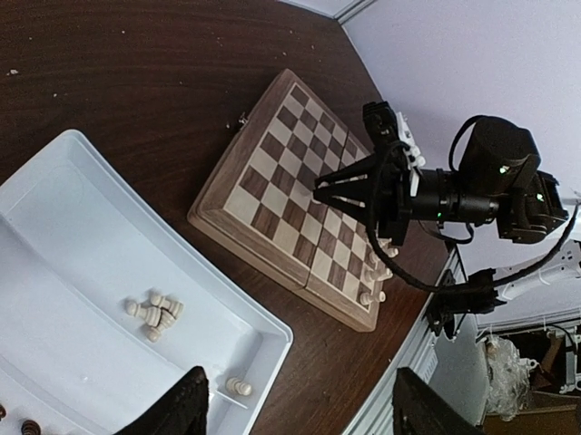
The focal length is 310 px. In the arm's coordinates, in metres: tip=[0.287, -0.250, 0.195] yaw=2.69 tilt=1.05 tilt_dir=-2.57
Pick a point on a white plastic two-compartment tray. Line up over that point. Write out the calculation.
White plastic two-compartment tray: pixel (85, 246)
Where the gripper would land: (153, 355)
Error right in the image ≈ -0.071 m
Error up in the image ≈ 0.077 m
Image right, in the arm's axes = (cos(yaw), sin(yaw)) = (cos(2.69), sin(2.69)) = (-0.900, 0.436)
Image up, in the arm's axes = (-sin(yaw), cos(yaw)) = (-0.436, -0.900)
Move = error right × image right + error up × image up = -0.071 × (-0.900, 0.436) + 0.077 × (-0.436, -0.900) = (0.030, -0.100) m
New position = tip + move = (0.287, -0.250) + (0.030, -0.100) = (0.317, -0.350) m
Length of the move = √(0.030² + (-0.100)²) = 0.104 m
Lined up already (within 0.02 m)? 0.104 ≥ 0.02, so no
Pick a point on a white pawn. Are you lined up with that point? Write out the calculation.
White pawn: pixel (150, 314)
Where the gripper would land: (153, 355)
Error right in the image ≈ -0.009 m
Error up in the image ≈ 0.033 m
Image right, in the arm's axes = (cos(yaw), sin(yaw)) = (cos(2.69), sin(2.69)) = (-0.900, 0.436)
Image up, in the arm's axes = (-sin(yaw), cos(yaw)) = (-0.436, -0.900)
Move = error right × image right + error up × image up = -0.009 × (-0.900, 0.436) + 0.033 × (-0.436, -0.900) = (-0.006, -0.034) m
New position = tip + move = (0.287, -0.250) + (-0.006, -0.034) = (0.281, -0.284) m
Length of the move = √((-0.006)² + (-0.034)²) = 0.035 m
Lined up (within 0.02 m)? 0.035 ≥ 0.02, so no
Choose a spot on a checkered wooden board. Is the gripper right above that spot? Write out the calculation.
Checkered wooden board: pixel (255, 206)
Where the gripper would land: (153, 355)
Error right in the image ≈ 0.078 m
Error up in the image ≈ 0.155 m
Image right, in the arm's axes = (cos(yaw), sin(yaw)) = (cos(2.69), sin(2.69)) = (-0.900, 0.436)
Image up, in the arm's axes = (-sin(yaw), cos(yaw)) = (-0.436, -0.900)
Move = error right × image right + error up × image up = 0.078 × (-0.900, 0.436) + 0.155 × (-0.436, -0.900) = (-0.138, -0.105) m
New position = tip + move = (0.287, -0.250) + (-0.138, -0.105) = (0.149, -0.355) m
Length of the move = √((-0.138)² + (-0.105)²) = 0.173 m
Lined up (within 0.02 m)? 0.173 ≥ 0.02, so no
